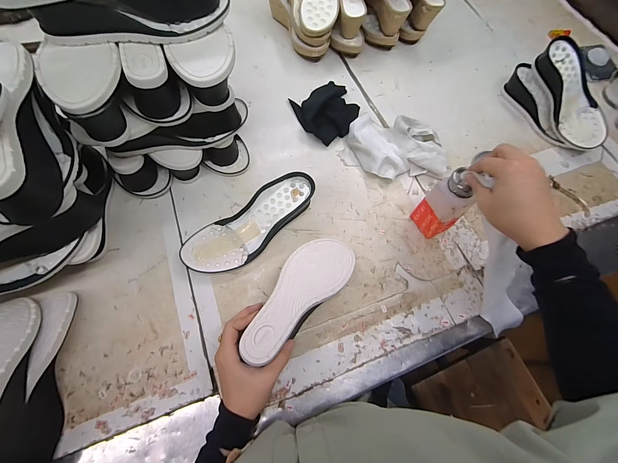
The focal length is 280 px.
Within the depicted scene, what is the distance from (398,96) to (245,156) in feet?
1.203

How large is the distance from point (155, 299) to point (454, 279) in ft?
1.554

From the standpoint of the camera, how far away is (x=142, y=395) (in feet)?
1.211

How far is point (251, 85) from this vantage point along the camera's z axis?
59.7cm

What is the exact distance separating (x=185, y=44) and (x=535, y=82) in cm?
69.0

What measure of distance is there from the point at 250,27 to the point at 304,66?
0.587ft

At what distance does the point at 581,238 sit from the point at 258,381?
0.631 metres

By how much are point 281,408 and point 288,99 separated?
0.566 meters

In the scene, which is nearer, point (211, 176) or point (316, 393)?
point (316, 393)

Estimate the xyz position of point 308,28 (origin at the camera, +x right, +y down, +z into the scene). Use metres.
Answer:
(-0.002, -0.425, 0.581)

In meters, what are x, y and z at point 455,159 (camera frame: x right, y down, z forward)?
(0.295, -0.146, 0.557)

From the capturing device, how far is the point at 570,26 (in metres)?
0.734

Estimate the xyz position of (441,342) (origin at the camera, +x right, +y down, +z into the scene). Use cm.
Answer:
(20.7, 17.5, 43.5)

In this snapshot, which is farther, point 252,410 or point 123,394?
point 123,394

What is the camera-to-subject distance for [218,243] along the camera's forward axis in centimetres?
45.0

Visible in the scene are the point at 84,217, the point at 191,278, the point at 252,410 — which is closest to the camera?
the point at 252,410

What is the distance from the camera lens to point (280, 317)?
0.362 metres

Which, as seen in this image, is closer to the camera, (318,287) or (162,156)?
(318,287)

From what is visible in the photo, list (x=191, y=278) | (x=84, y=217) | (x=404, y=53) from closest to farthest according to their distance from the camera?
(x=84, y=217)
(x=191, y=278)
(x=404, y=53)

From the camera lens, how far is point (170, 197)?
1.606ft

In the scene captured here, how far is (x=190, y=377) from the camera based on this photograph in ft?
1.260

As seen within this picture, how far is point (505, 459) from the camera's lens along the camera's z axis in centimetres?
20.8

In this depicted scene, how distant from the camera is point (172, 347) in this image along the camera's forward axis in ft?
1.299
